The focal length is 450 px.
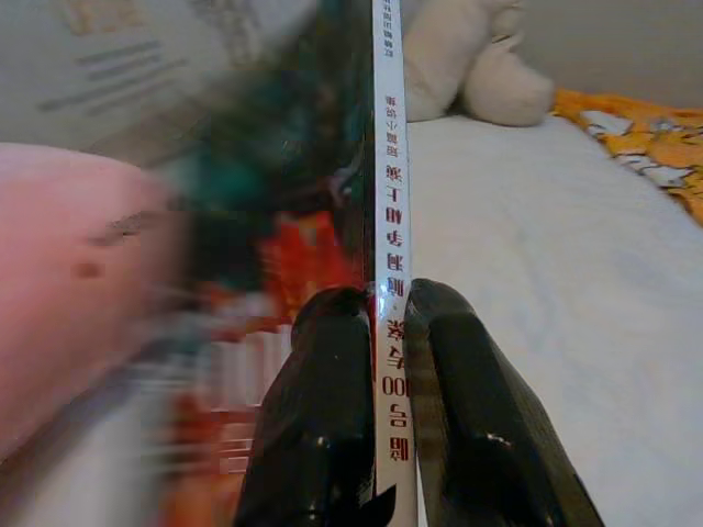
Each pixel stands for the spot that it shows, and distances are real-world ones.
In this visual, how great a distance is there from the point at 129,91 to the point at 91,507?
1.928ft

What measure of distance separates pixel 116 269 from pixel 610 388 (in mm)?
353

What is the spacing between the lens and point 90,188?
0.961 ft

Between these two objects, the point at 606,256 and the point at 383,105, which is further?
the point at 606,256

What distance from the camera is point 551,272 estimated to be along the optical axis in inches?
18.63

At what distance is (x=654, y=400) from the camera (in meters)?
0.329

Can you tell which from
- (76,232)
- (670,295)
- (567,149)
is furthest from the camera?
(567,149)

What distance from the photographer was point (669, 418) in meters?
0.315

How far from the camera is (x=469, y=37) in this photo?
939 mm

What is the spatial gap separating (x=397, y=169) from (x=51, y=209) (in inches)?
9.68

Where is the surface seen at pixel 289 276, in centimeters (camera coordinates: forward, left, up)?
(14.6, 2.0, -0.5)

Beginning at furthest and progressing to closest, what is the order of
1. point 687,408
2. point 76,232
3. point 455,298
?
point 687,408
point 76,232
point 455,298

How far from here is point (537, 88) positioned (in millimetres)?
942

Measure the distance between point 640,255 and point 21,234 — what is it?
0.585 m

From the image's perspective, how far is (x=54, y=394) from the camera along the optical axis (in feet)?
0.735

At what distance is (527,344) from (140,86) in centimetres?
64.0

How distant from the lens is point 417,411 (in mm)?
78

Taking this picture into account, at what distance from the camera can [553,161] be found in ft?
2.624

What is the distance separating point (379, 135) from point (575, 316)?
37.4cm

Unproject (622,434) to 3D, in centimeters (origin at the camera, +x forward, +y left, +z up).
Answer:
(30.1, -18.3, -11.6)

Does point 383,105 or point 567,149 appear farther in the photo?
point 567,149

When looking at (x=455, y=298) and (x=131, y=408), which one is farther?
(x=131, y=408)

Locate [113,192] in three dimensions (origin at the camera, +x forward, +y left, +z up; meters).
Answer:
(0.297, 0.157, 0.046)
